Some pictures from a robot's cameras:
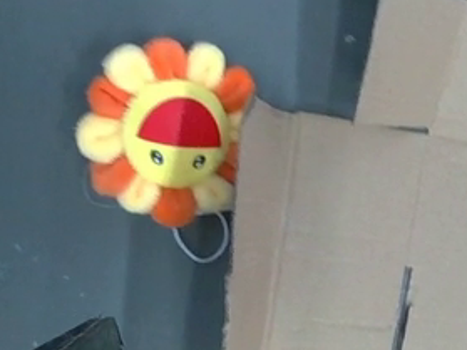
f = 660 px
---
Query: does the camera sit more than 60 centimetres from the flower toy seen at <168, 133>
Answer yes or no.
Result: no
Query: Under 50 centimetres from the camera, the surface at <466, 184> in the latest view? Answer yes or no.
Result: yes
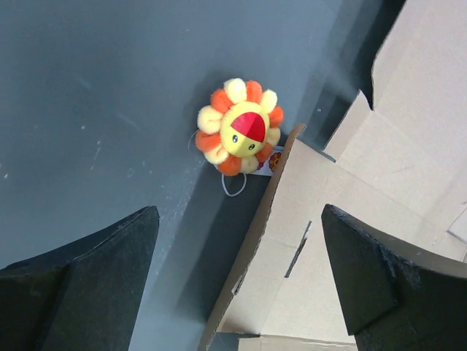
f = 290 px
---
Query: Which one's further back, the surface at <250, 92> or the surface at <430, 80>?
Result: the surface at <430, 80>
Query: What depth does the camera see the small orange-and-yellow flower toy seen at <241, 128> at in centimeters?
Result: approximately 19.7 centimetres
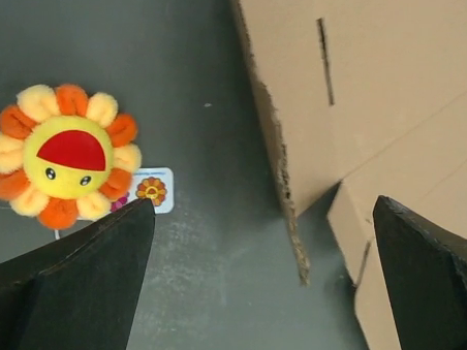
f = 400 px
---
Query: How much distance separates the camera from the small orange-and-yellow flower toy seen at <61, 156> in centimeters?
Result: approximately 18.9 centimetres
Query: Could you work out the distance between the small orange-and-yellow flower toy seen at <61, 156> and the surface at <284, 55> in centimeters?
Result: approximately 13.4 centimetres
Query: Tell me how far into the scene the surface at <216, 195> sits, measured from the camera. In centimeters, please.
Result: approximately 25.3 centimetres
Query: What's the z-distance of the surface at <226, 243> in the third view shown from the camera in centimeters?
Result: approximately 25.9 centimetres
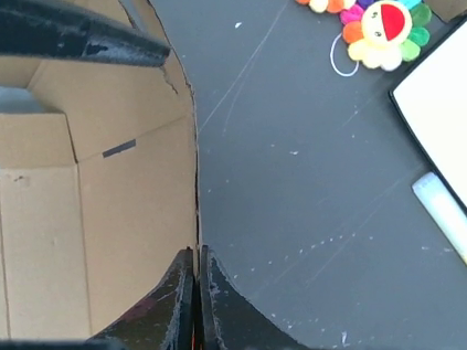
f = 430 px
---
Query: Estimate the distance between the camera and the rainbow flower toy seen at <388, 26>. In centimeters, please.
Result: approximately 36.4 centimetres
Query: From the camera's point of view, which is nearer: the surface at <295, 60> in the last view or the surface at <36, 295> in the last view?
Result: the surface at <36, 295> in the last view
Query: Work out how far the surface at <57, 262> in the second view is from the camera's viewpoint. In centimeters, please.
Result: approximately 7.8 centimetres
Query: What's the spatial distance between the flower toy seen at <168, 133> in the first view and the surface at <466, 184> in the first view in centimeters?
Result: approximately 14.0 centimetres
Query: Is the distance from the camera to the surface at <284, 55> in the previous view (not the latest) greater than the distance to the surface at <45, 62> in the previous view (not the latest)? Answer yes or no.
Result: yes
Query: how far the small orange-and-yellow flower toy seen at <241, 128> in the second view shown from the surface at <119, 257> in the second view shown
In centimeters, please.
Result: approximately 12.1 centimetres
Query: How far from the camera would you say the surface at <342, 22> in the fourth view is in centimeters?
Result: approximately 37.4 centimetres
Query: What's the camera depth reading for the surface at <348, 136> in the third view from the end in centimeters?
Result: approximately 26.1 centimetres
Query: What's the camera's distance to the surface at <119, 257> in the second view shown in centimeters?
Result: approximately 10.4 centimetres
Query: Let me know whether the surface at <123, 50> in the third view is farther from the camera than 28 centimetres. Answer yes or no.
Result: no
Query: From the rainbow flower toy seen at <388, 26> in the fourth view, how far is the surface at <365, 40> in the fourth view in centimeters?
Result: approximately 2.0 centimetres
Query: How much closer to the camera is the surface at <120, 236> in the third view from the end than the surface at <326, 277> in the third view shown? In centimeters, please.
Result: 19.7 centimetres
